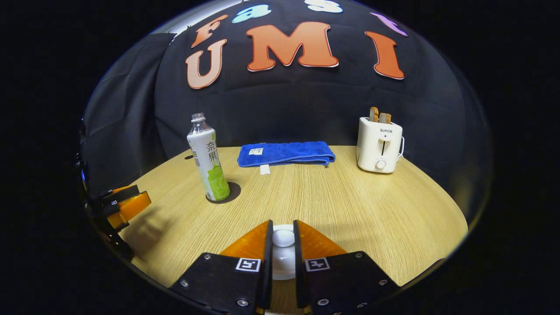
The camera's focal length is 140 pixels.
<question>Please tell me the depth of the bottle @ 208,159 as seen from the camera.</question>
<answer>25.3 cm</answer>
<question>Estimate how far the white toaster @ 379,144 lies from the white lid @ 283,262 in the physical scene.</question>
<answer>39.8 cm</answer>
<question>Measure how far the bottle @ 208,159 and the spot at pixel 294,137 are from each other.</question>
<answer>44.5 cm</answer>
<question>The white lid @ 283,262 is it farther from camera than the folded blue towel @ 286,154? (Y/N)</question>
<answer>N</answer>
